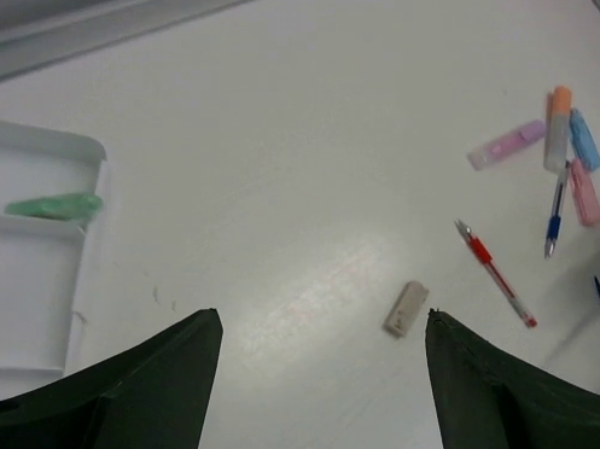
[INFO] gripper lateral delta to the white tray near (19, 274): Left: 230 millimeters.
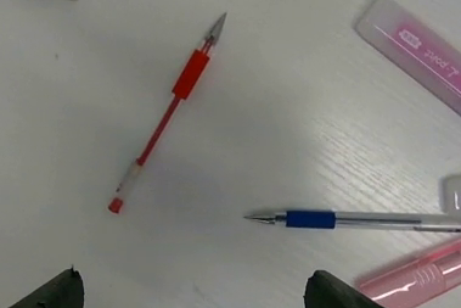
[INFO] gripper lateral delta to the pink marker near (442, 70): Right: 135 millimeters.
